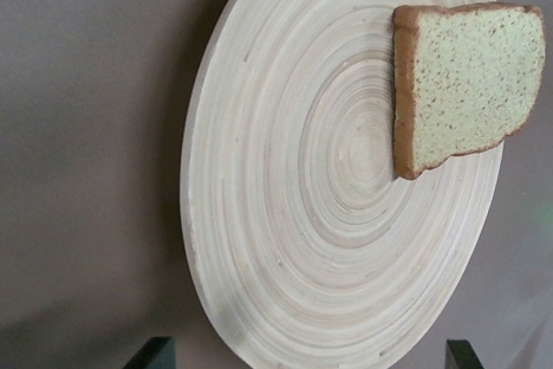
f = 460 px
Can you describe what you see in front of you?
A round, pale plate with a pattern of concentric rings rests on a plain greyish-brown surface. A slice of bread with a brown crust lies on it, towards the upper right. Two dark tips, probably my gripper's fingers, show at the bottom edge of the view.
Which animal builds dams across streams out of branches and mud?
A beaver
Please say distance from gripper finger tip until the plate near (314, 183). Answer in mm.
120
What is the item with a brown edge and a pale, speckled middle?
A slice of bread
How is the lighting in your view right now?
The light is soft and rather dim, with a darker shadow to the left of the round object.
